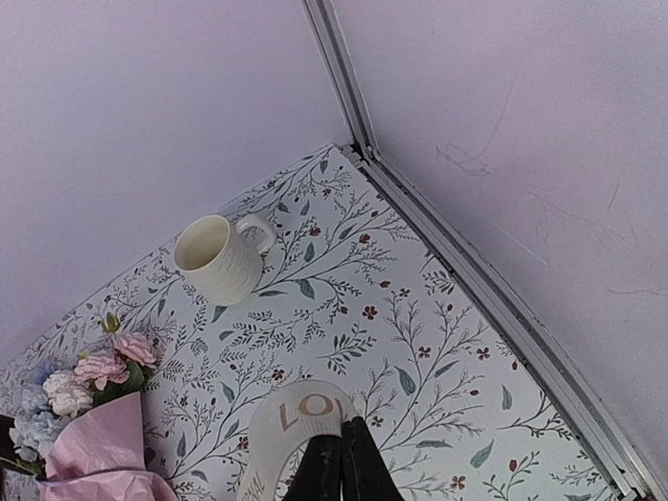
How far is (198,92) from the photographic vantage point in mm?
444

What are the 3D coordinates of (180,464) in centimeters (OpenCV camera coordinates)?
(-18.9, 26.3, 34.8)

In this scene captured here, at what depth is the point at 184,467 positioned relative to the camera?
1.132 ft

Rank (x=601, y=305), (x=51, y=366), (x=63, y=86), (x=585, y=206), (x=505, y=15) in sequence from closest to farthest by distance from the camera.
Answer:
(x=505, y=15), (x=585, y=206), (x=601, y=305), (x=63, y=86), (x=51, y=366)

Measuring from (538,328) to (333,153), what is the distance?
0.411 meters

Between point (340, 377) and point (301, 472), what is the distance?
31.4cm

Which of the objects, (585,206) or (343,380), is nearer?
(585,206)

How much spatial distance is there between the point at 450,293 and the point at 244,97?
391 millimetres

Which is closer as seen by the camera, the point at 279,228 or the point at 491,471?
the point at 491,471

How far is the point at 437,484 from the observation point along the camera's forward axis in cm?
27.2

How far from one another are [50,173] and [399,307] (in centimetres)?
52.8

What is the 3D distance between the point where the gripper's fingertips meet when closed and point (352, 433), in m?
0.014

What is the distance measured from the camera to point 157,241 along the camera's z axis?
576 mm

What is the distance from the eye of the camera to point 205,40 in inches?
15.64

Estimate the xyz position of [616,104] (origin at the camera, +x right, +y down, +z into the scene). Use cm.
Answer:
(15.8, -8.1, 14.6)

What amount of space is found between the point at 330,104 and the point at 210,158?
21.2 centimetres

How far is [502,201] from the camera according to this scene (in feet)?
1.084

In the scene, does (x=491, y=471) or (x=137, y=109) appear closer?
(x=491, y=471)

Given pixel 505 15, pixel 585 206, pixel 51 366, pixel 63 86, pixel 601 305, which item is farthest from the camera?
pixel 51 366

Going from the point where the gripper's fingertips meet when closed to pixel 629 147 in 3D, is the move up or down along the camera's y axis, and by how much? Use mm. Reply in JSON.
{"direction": "up", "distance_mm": 111}

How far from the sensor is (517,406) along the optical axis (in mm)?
290

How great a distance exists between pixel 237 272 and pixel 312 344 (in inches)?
5.09

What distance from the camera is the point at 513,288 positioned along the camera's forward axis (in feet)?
1.311

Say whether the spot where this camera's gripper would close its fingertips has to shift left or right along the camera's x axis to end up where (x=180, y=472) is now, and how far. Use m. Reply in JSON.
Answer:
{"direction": "left", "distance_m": 0.189}

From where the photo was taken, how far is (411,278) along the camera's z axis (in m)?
0.408

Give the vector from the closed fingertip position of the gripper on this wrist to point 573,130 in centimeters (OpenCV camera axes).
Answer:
(15.7, -13.0, 9.8)

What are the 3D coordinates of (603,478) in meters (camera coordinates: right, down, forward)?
(0.252, 0.217, 0.218)
